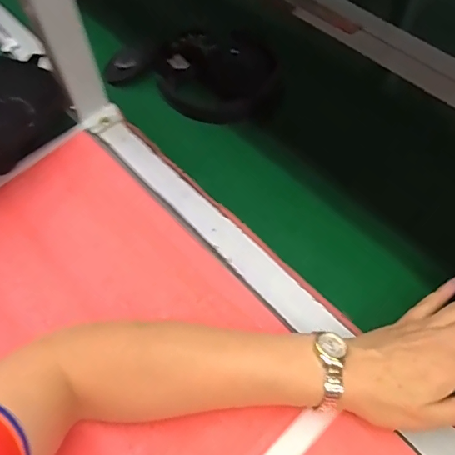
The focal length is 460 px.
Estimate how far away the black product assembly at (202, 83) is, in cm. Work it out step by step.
Edges: (104, 69), (280, 84)
True size ≈ 22.8 cm
Size in the image = √((280 - 104)² + (84 - 69)²) = 177 px
Distance = focal length · true size / size in the image = 460 · 22.8 / 177 = 59.3 cm
